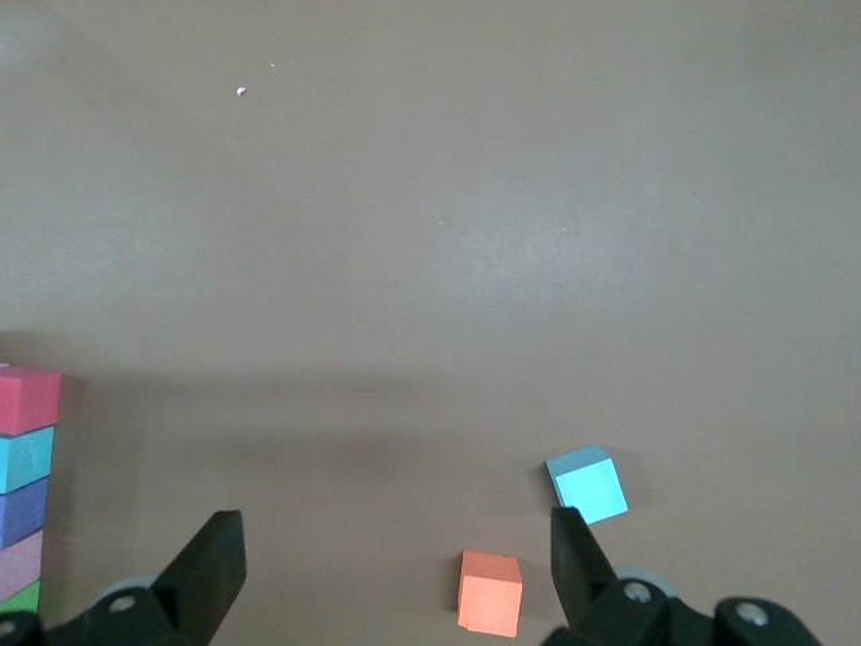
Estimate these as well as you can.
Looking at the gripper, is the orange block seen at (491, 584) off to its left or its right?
I'm going with right.
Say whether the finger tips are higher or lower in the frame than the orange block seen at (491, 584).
The finger tips are higher in the frame.
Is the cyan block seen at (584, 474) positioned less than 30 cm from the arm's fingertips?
no
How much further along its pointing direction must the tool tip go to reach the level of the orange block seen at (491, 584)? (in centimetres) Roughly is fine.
36 cm forward.
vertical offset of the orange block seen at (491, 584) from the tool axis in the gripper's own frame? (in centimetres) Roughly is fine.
Estimate: 26 cm down.
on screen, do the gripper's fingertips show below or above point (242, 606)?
The gripper's fingertips appear above point (242, 606) in the camera image.
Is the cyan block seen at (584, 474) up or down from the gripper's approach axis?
Move the gripper down.
